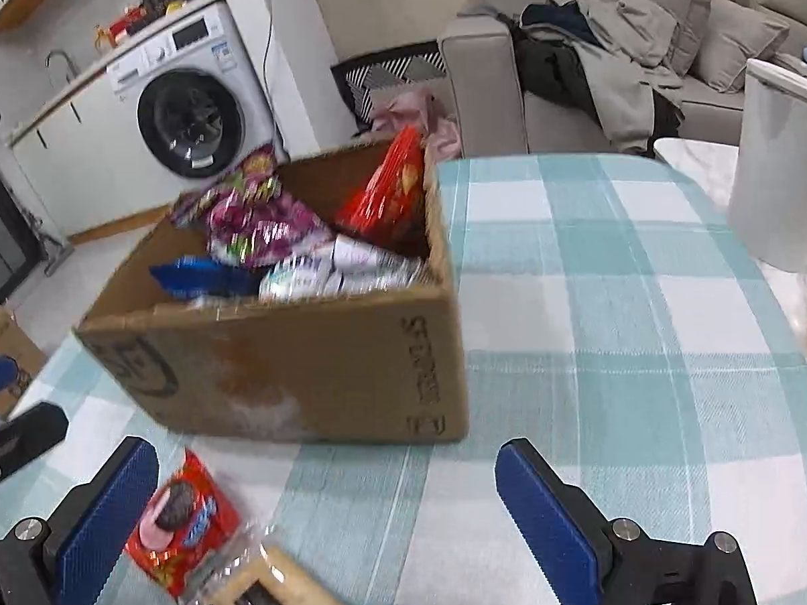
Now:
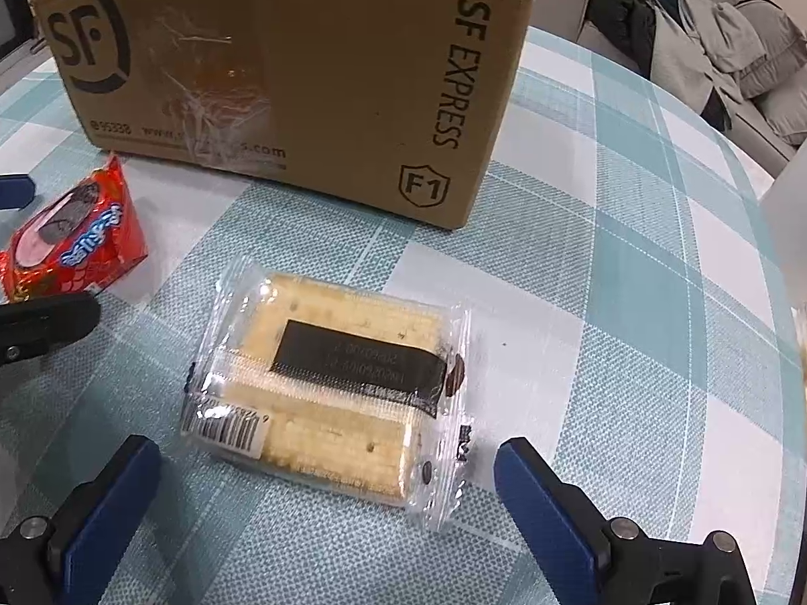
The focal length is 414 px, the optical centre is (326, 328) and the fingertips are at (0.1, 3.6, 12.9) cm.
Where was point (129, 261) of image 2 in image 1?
[231, 531]
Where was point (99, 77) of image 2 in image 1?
[153, 388]
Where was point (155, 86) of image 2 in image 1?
[202, 393]
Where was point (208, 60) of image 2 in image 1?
[238, 377]
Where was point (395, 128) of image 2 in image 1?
[391, 399]
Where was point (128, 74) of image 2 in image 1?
[177, 386]
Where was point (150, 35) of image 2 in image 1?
[186, 363]
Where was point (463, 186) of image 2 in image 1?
[455, 417]
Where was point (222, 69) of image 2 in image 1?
[249, 387]
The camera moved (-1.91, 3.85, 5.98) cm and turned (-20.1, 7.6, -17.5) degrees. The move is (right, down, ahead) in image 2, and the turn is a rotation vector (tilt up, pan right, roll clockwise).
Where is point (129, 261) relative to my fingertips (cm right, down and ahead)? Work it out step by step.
Match in image 1: (231, 531)
Lens distortion: too large to triangulate
Depth: about 14.4 cm
Right of the camera: about -7.6 cm
Down from the camera: about -2.6 cm
Offset = (right, down, depth) - fingertips = (-7.6, -2.6, 14.4) - (0.1, 3.6, 12.9) = (-7.7, -6.2, 1.5) cm
Between the fingers? no
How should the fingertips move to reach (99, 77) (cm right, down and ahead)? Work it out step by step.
Match in image 1: (153, 388)
Lens distortion: too large to triangulate
Depth: about 14.2 cm
Right of the camera: about -10.4 cm
Down from the camera: about -11.5 cm
Offset = (right, down, depth) - fingertips = (-10.4, -11.5, 14.2) - (0.1, 3.6, 12.9) = (-10.5, -15.1, 1.3) cm
Between the fingers? no
